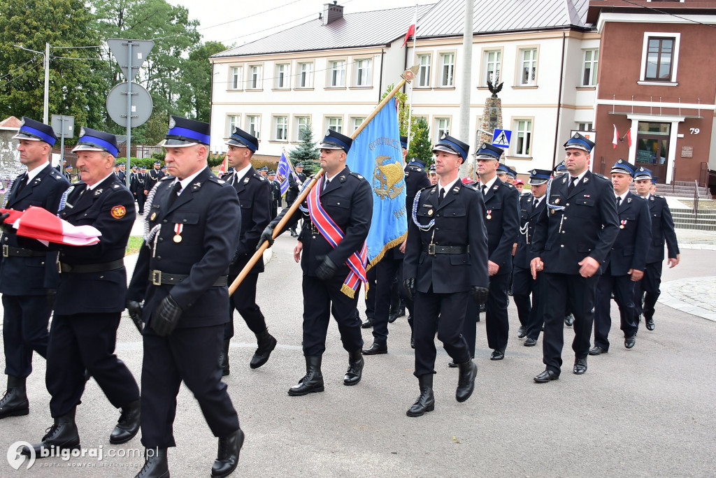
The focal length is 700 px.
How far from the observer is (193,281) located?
13.1 feet

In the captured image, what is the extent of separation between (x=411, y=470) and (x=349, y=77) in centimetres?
4498

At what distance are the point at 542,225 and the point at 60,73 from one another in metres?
53.5

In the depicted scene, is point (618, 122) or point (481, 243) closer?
point (481, 243)

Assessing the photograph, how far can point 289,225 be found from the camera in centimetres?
741

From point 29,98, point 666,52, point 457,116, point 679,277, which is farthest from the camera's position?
point 29,98

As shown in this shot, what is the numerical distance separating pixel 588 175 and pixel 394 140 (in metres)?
2.12

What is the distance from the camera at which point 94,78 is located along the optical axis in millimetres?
55219

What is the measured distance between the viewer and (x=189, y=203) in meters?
4.19

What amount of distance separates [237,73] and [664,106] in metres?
32.7

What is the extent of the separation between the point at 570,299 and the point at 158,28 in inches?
2625

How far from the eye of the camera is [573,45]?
39500 millimetres

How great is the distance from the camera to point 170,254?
4.18 metres

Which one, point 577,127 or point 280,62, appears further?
point 280,62

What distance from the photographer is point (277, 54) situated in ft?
170

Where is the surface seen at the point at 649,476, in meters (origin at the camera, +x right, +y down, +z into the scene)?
(1.91, 1.56, 4.59)

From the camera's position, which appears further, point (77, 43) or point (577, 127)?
point (77, 43)

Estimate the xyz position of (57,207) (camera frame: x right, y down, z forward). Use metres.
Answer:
(-2.28, -0.24, 5.32)

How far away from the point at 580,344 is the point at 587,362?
0.64 meters

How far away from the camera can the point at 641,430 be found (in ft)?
18.0

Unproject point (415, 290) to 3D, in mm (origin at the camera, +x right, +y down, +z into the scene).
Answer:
(499, 444, 6066)

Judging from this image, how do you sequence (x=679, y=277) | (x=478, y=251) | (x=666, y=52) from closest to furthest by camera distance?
(x=478, y=251) → (x=679, y=277) → (x=666, y=52)

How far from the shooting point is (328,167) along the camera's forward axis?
619cm
